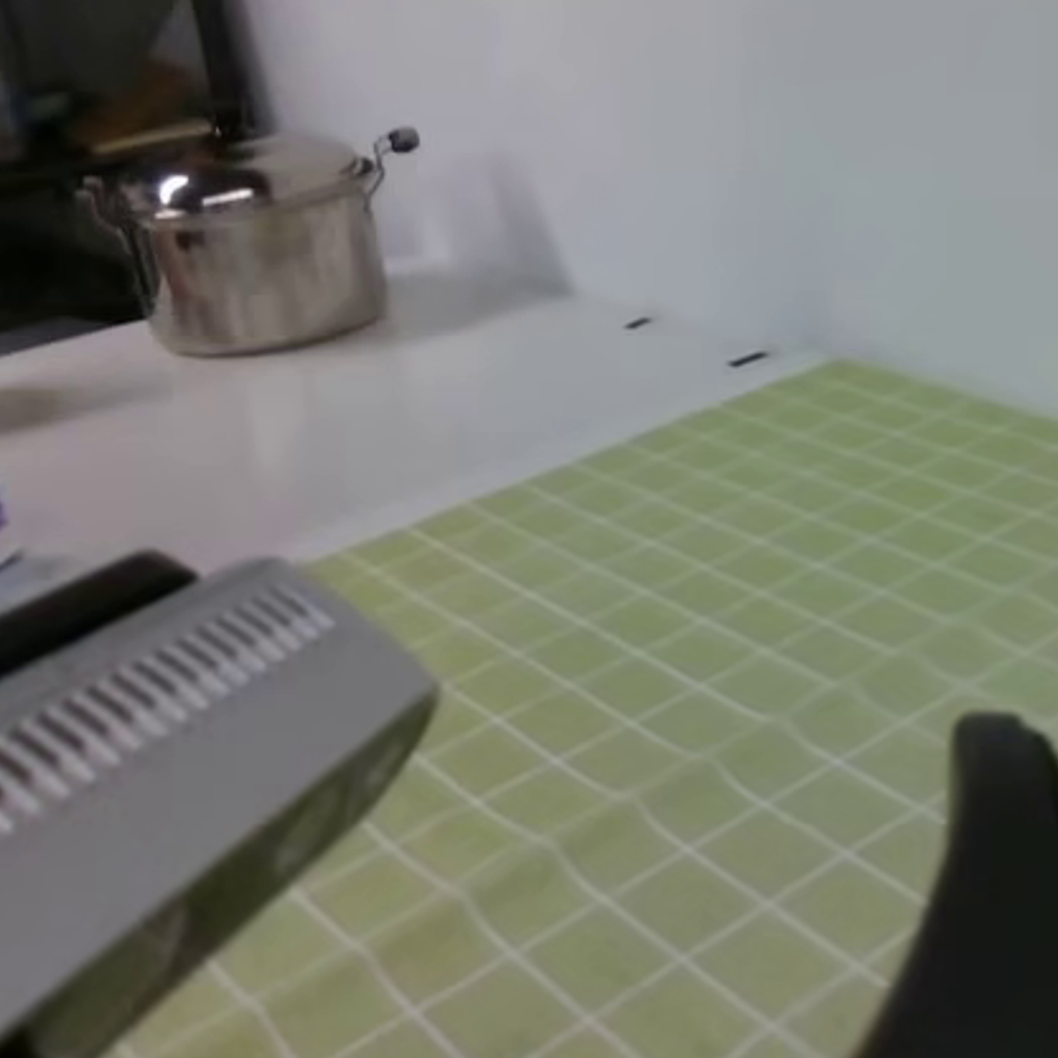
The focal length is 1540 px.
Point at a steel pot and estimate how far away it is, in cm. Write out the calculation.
Location: (255, 253)
Opposite edges: (252, 140), (267, 350)
Apparent size = sqrt((267 - 252)^2 + (350 - 140)^2) = 211 px
True size ≈ 17.8 cm
Distance = focal length * true size / apparent size = 1540 * 17.8 / 211 = 129.9 cm
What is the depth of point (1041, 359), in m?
0.973
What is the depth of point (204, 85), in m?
1.715
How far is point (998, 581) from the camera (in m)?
0.778
